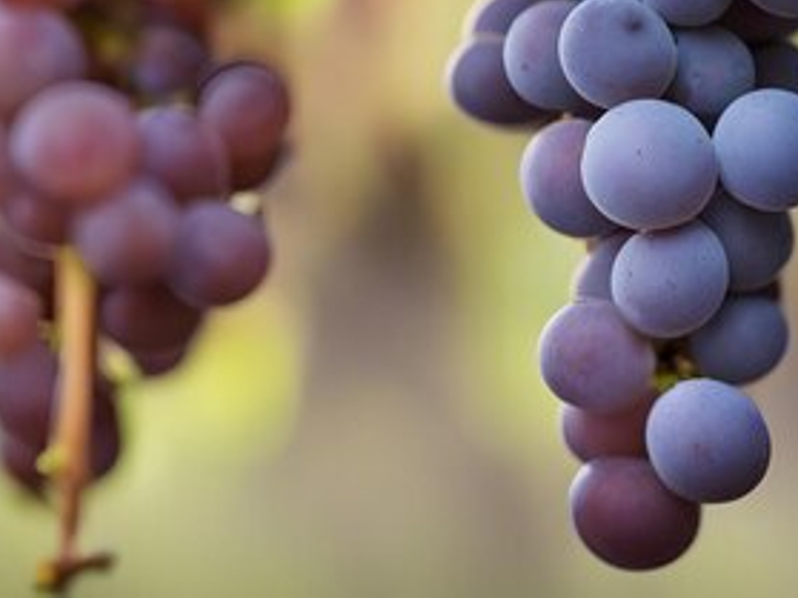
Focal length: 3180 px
- what depth is the dark blue grape near (630,513) at
No need to be exact. Use a full sentence.
- Seen from the camera, the dark blue grape near (630,513) lies at a depth of 35 cm.
- how far the dark blue grape near (630,513) from the single grape near (12,55)
No need to be exact. Use a full sentence.
- The real-world distance between the dark blue grape near (630,513) and the single grape near (12,55) is approximately 11 cm.
- Estimate depth: the single grape near (12,55). No need to be exact. Use a full sentence.
- The single grape near (12,55) has a depth from the camera of 41 cm.
